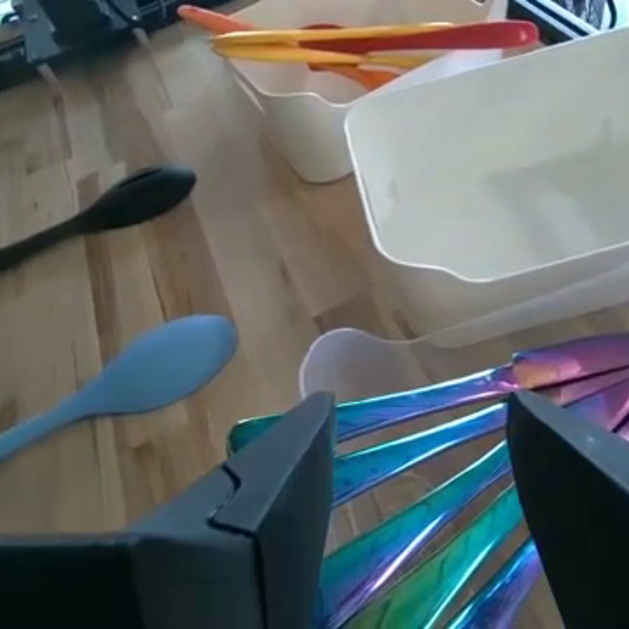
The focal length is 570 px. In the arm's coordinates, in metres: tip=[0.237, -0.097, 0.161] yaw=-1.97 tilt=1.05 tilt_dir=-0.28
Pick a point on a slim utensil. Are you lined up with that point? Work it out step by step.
Slim utensil: at (511, 34)
Going straight down, the gripper lands at: (467, 553)
Gap right in the image ≈ 0.060 m
Gap up in the image ≈ 0.312 m
Image right, in the arm's axes = (cos(yaw), sin(yaw)) = (cos(-1.97), sin(-1.97)) = (-0.389, -0.921)
Image up, in the arm's axes = (-sin(yaw), cos(yaw)) = (0.921, -0.389)
Move = gap right × image right + gap up × image up = 0.060 × (-0.389, -0.921) + 0.312 × (0.921, -0.389) = (0.264, -0.177) m
Target = tip + move = (0.237, -0.097) + (0.264, -0.177) = (0.501, -0.274) m
Distance to move = √(0.264² + (-0.177)²) = 0.318 m
Lined up (within 0.02 m)? 0.318 ≥ 0.02, so no
